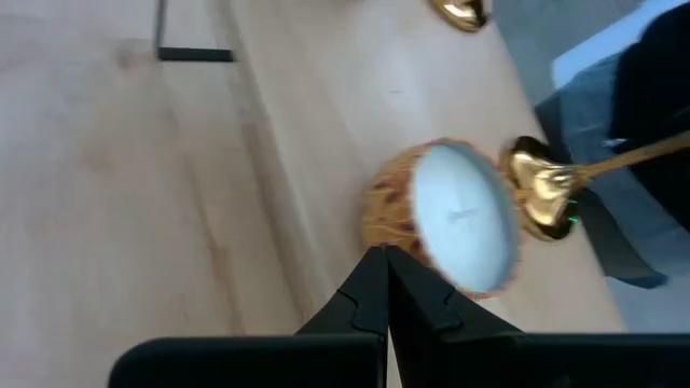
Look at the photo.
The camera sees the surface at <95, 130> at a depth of 23 cm.
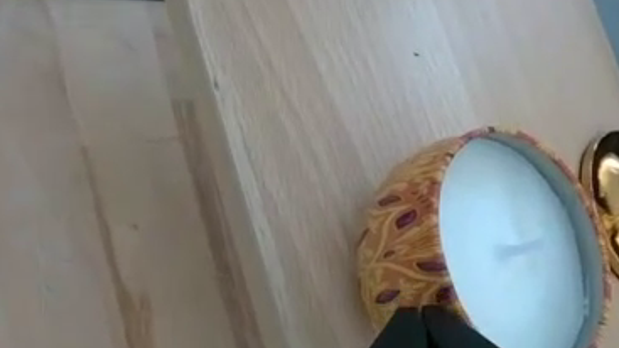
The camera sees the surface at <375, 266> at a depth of 12 cm.
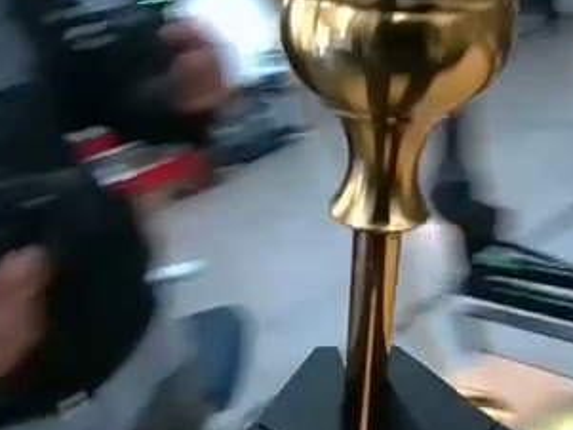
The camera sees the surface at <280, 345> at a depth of 236 cm.
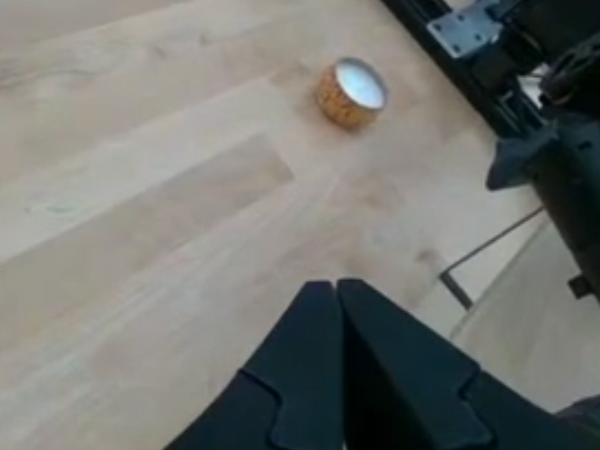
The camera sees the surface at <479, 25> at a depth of 83 cm.
